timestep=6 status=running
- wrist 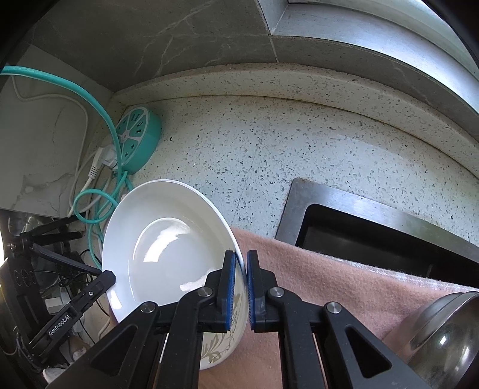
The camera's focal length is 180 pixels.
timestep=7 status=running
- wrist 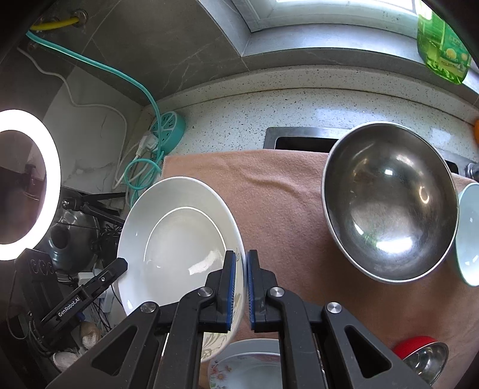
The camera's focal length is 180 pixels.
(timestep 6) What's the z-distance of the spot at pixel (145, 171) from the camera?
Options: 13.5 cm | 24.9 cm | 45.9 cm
24.9 cm
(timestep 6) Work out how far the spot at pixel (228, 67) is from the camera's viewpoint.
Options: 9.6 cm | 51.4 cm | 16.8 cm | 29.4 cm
16.8 cm
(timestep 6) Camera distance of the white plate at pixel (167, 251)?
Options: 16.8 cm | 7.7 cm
16.8 cm
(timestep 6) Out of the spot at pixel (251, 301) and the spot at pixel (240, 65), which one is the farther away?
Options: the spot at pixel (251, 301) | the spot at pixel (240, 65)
the spot at pixel (240, 65)
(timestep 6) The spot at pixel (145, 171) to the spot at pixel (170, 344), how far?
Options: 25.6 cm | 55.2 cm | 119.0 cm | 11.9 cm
25.6 cm
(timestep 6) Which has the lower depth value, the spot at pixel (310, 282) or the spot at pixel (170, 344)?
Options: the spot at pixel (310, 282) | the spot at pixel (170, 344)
the spot at pixel (170, 344)
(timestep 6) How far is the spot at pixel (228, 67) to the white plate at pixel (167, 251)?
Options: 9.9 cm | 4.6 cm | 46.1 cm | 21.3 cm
21.3 cm
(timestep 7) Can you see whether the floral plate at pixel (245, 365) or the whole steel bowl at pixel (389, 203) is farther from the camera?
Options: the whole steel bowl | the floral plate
the floral plate
